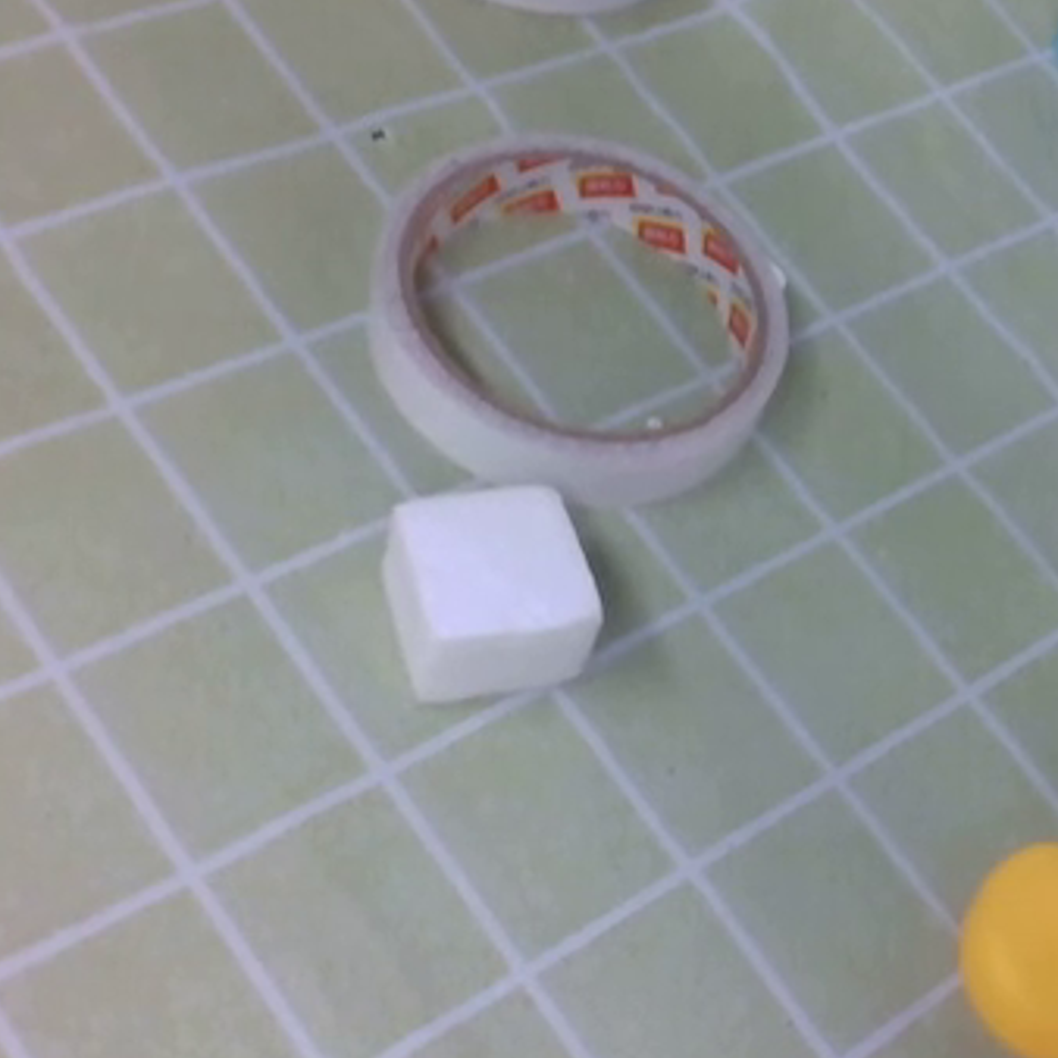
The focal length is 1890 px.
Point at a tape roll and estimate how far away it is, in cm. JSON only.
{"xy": [539, 176], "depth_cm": 44.9}
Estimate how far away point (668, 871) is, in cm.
37.7
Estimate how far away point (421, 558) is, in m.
0.364
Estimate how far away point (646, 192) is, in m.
0.456
